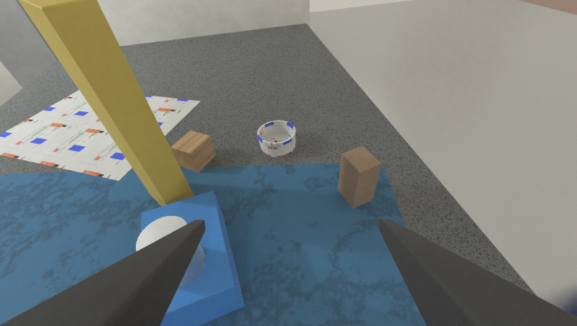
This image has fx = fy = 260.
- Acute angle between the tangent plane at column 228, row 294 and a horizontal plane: 90 degrees
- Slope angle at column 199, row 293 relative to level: 0 degrees
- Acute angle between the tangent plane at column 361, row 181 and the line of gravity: 0 degrees
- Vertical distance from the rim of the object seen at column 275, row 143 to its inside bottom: 0.021 metres
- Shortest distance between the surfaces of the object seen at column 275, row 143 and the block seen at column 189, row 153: 0.063 metres
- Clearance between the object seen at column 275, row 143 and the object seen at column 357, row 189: 0.089 metres
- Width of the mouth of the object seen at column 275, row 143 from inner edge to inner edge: 0.050 metres
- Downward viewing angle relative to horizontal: 43 degrees
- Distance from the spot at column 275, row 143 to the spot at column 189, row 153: 0.110 metres
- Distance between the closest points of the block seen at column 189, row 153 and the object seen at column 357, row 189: 0.180 metres
